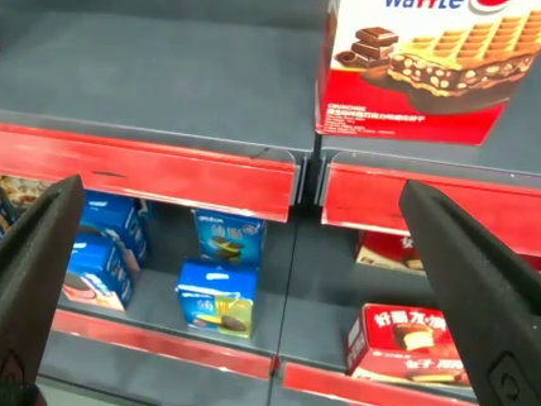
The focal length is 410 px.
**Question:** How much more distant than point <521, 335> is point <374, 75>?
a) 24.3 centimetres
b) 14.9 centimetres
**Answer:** b

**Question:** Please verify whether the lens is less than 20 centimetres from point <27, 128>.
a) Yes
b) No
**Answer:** b

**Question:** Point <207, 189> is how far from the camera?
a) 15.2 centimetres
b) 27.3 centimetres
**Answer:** b

